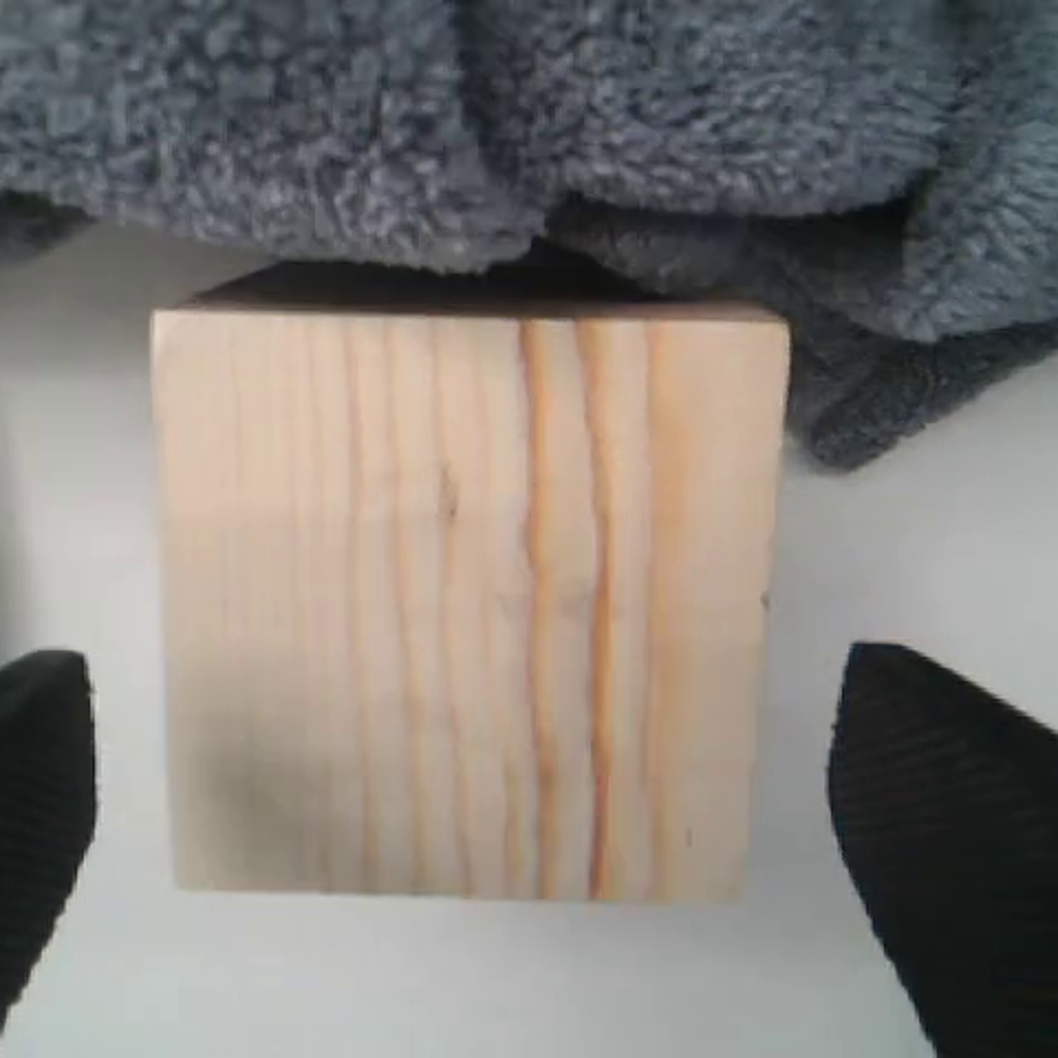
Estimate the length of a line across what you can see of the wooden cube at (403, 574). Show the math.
True size: about 7.6 cm
Endpoints: (163, 567), (767, 586)
Size in the image = sqrt((767 - 163)^2 + (586 - 567)^2) = 604 px
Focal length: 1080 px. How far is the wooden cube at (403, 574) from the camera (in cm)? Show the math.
Depth = focal length * true size / size in the image = 1080 * 7.6 / 604 = 13.6 cm
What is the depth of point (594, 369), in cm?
13.2
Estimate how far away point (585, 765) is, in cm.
14.3
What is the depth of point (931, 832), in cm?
10.0
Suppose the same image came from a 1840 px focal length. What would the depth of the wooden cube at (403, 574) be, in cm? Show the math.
Depth = focal length * true size / size in the image = 1840 * 7.6 / 604 = 23.2 cm
